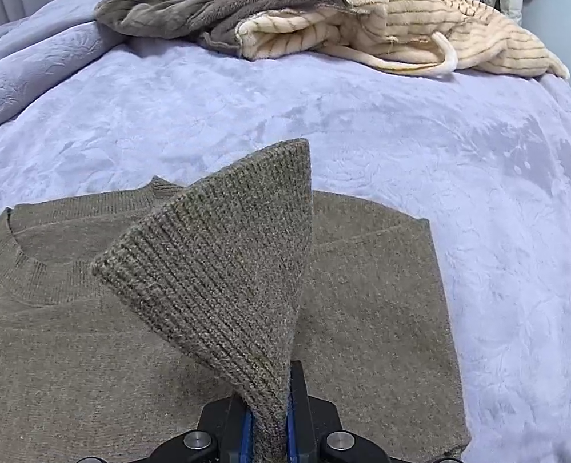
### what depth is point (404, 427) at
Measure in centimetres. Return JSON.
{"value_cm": 14.6}

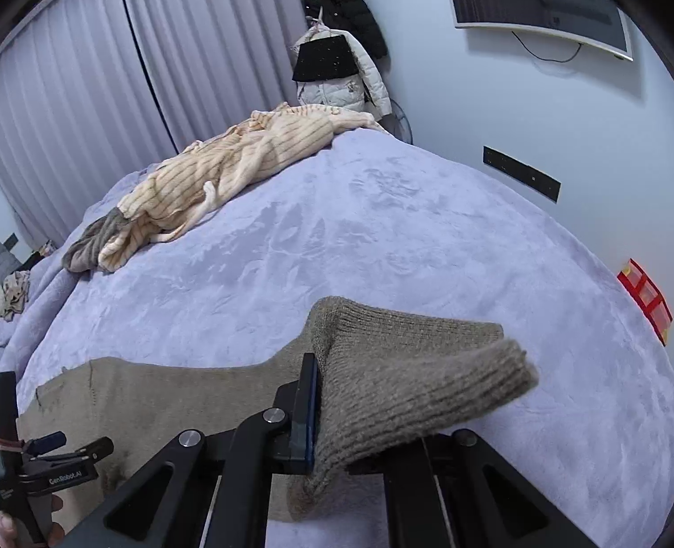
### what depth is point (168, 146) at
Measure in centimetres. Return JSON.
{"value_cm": 131.4}

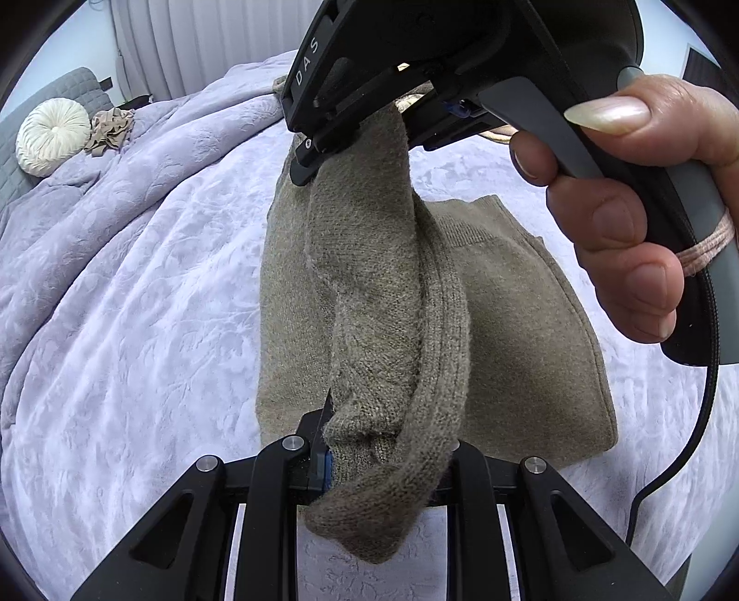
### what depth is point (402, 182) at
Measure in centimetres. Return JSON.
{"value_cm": 10.1}

